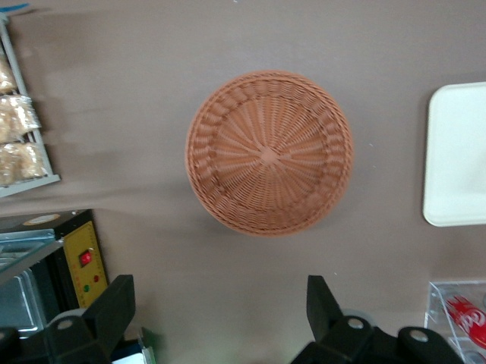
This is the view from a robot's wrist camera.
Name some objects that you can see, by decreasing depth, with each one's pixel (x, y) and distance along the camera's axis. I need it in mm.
1. clear plastic container: [437, 319]; 633 mm
2. white plastic tray: [455, 193]; 570 mm
3. gray rack: [35, 136]; 564 mm
4. round wicker basket: [269, 153]; 560 mm
5. clear packaged food: [30, 161]; 560 mm
6. red soda bottle: [462, 312]; 553 mm
7. clear packaged food: [8, 160]; 547 mm
8. clear packaged food: [24, 119]; 546 mm
9. clear packaged food: [5, 117]; 536 mm
10. clear plastic container: [22, 309]; 520 mm
11. black and yellow machine: [52, 264]; 506 mm

